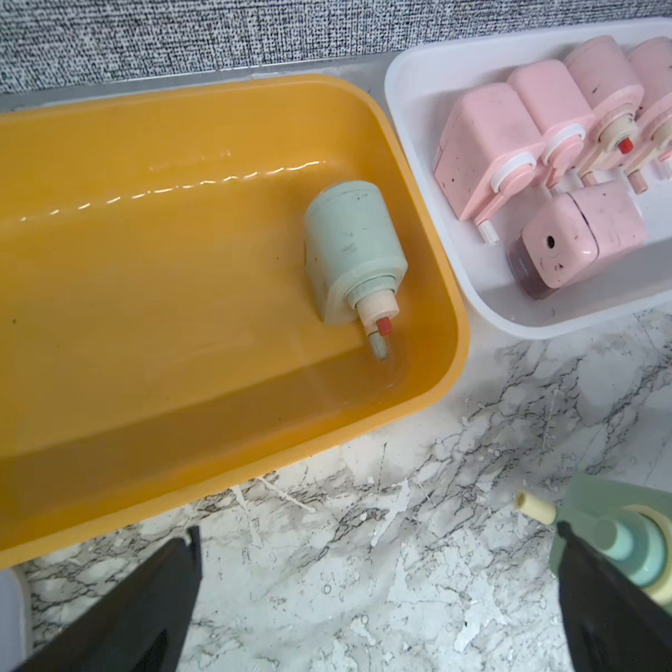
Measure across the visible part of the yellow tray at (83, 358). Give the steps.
Real size ≈ 25.1 cm
Opposite edges: (26, 110), (160, 512)
Size in pixels = √((160 - 26)² + (512 - 110)²) = 424 px
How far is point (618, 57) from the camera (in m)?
0.302
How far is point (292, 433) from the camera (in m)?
0.269
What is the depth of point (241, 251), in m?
0.301
